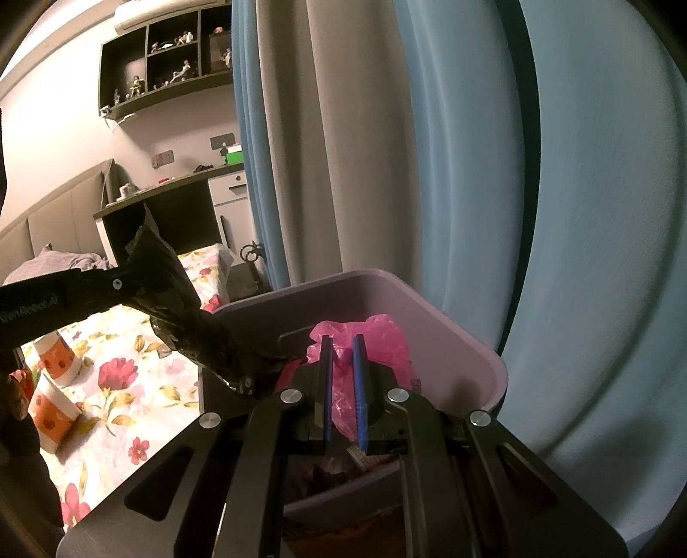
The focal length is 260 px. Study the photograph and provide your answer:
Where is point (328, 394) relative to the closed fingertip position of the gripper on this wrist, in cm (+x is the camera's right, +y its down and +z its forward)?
(-0.5, 0.1, -4.6)

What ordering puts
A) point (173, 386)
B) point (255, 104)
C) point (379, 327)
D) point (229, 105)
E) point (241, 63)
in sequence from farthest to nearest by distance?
point (229, 105) → point (241, 63) → point (255, 104) → point (173, 386) → point (379, 327)

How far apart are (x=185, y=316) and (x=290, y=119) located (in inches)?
12.97

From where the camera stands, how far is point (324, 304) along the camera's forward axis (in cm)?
33.5

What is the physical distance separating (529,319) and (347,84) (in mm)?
292

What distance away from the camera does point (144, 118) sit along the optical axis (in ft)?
3.94

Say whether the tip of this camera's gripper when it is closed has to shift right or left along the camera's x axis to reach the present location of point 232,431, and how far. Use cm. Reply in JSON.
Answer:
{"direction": "left", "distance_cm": 3.4}

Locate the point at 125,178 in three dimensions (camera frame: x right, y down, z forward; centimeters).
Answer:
(-154.7, -73.4, 131.6)

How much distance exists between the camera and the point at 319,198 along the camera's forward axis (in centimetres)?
38.9

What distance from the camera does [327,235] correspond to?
1.356ft

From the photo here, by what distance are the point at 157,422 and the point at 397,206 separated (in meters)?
0.36

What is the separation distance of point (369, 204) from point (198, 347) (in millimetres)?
246

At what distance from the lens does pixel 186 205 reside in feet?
4.15

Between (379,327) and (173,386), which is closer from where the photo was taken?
(379,327)

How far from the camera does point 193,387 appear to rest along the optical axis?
23.3 cm

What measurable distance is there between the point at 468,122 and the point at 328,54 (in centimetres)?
20.3

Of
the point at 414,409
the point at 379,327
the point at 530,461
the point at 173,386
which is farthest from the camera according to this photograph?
the point at 173,386

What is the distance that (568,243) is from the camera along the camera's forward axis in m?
0.10

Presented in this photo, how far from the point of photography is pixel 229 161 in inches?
56.67

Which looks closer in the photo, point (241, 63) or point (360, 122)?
point (360, 122)

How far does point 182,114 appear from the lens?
132.7cm

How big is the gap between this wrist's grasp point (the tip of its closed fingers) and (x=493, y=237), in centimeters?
13.5

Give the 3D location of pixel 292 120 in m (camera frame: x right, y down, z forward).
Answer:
(-0.073, -0.239, 0.338)

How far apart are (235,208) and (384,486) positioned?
1391 mm

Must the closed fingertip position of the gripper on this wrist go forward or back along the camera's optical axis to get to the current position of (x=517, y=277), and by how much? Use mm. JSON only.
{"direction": "forward", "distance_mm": 38}

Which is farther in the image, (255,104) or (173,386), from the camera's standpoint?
(255,104)

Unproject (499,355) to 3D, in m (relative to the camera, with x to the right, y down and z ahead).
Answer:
(0.141, 0.066, 0.200)
